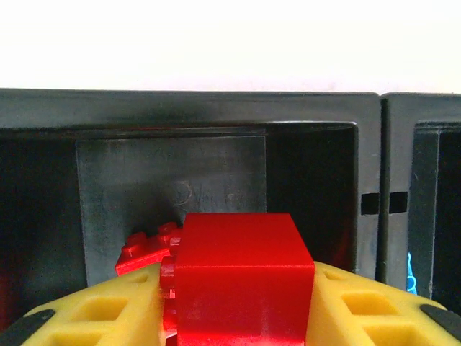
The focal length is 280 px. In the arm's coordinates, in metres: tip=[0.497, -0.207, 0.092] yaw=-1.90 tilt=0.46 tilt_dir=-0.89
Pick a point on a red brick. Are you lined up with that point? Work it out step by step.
Red brick: pixel (243, 277)
Going straight down, the gripper lands at: (235, 278)
Error right in the image ~ -0.001 m
Error up in the image ~ 0.007 m
Image right, in the arm's axes = (cos(yaw), sin(yaw)) = (cos(-1.90), sin(-1.90)) = (-0.323, -0.946)
Image up, in the arm's axes = (-sin(yaw), cos(yaw)) = (0.946, -0.323)
Move = error right * image right + error up * image up = -0.001 * (-0.323, -0.946) + 0.007 * (0.946, -0.323) = (0.007, -0.001) m
Goal = tip + move = (0.497, -0.207) + (0.007, -0.001) = (0.504, -0.208) m
Distance to move = sqrt(0.007**2 + (-0.001)**2) = 0.007 m
Lined up (within 0.02 m)? 0.007 < 0.02, so yes
